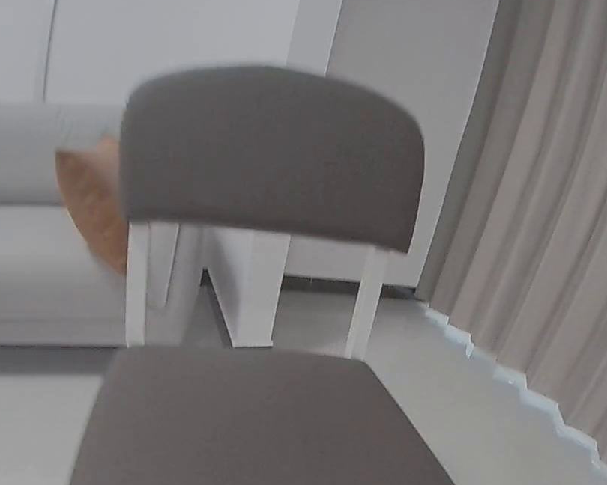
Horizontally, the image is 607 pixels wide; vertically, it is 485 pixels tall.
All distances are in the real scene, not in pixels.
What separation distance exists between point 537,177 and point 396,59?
2.846 ft

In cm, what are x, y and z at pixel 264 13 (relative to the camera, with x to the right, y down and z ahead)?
(-12.3, -76.3, 125.2)

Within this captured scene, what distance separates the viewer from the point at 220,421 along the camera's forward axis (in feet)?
1.197

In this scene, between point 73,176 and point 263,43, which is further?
point 263,43

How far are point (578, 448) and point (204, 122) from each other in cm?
160.7

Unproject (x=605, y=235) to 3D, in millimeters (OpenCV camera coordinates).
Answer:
(1142, -99, 1292)

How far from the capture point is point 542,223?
160.2 cm

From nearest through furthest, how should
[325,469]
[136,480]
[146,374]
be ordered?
1. [136,480]
2. [325,469]
3. [146,374]

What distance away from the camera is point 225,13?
5.205ft

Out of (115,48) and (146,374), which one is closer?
(146,374)

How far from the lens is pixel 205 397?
15.76 inches

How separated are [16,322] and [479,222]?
2.016 meters

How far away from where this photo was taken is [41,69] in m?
1.427

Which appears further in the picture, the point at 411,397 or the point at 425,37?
the point at 425,37

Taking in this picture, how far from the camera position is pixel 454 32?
77.02 inches

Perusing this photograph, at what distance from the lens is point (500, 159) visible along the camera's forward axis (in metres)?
1.882

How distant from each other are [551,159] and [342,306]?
1216mm

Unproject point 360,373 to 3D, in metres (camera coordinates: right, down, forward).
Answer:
(0.081, 0.180, 0.521)

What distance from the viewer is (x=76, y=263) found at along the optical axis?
0.915 m

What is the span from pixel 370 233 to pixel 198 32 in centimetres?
146.0

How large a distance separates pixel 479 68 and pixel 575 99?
0.671 m

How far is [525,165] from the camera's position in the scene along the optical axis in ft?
5.677

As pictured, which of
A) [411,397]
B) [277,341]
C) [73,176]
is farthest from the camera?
[277,341]
